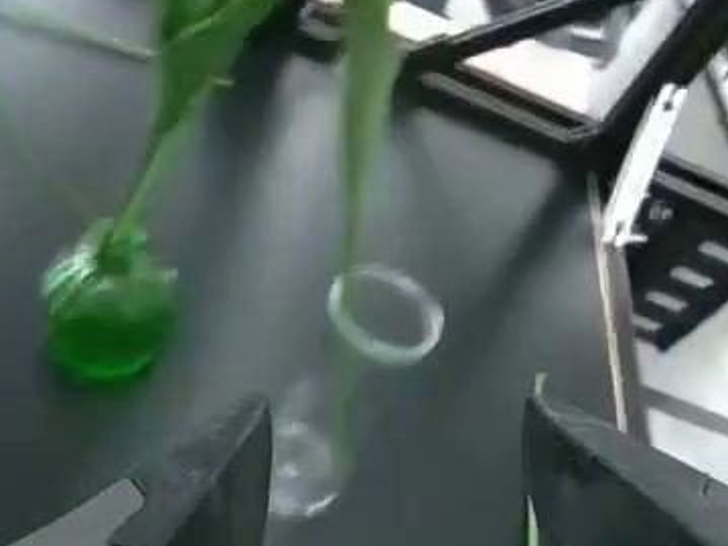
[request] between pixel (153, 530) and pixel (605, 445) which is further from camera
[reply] Pixel (605, 445) lies farther out.
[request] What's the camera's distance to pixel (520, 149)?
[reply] The depth is 67.0 centimetres.
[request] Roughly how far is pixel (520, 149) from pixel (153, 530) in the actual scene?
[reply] Best guess: 65.1 centimetres.
